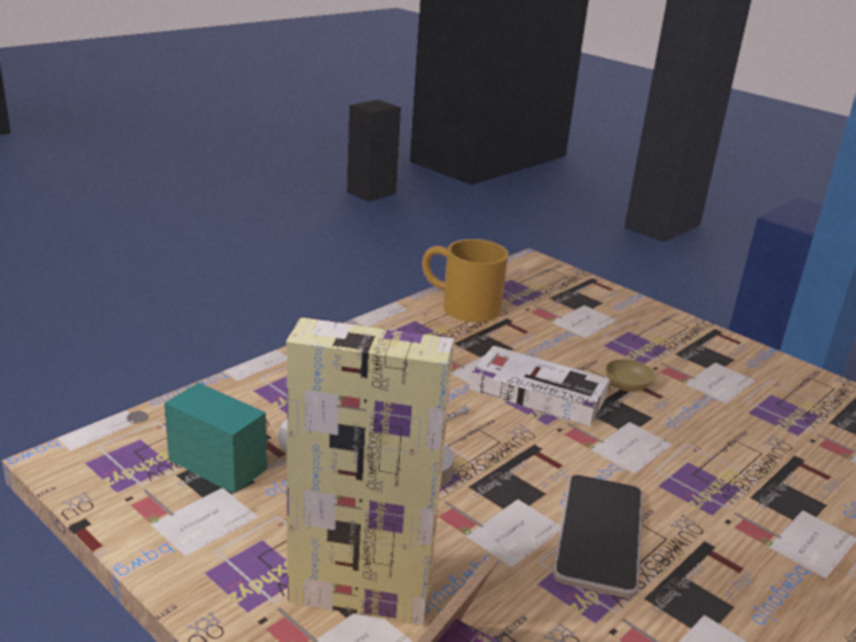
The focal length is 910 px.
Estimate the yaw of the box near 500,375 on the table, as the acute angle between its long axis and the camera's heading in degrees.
67°.

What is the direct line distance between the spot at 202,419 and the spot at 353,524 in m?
0.211 m.

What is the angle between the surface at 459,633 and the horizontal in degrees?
0°.

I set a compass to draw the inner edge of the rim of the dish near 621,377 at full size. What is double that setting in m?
0.052 m.

